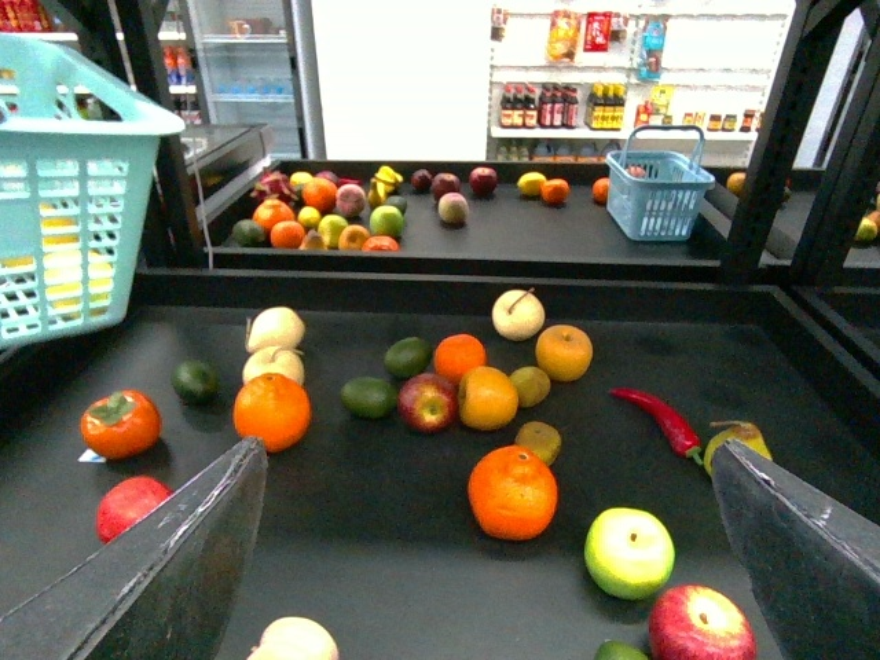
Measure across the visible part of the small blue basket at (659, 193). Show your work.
Real span ~ 28.6 cm
Edge pixels: (609, 183), (714, 183)
Apparent span = 714 - 609 = 105 px
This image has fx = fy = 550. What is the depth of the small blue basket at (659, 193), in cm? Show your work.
Depth = focal length * real span / apparent span = 550 * 28.6 / 105 = 149.8 cm
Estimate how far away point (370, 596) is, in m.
0.544
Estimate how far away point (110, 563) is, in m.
0.070
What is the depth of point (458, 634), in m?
0.512
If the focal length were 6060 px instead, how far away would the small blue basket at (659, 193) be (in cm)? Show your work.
Depth = focal length * real span / apparent span = 6060 * 28.6 / 105 = 1650.6 cm
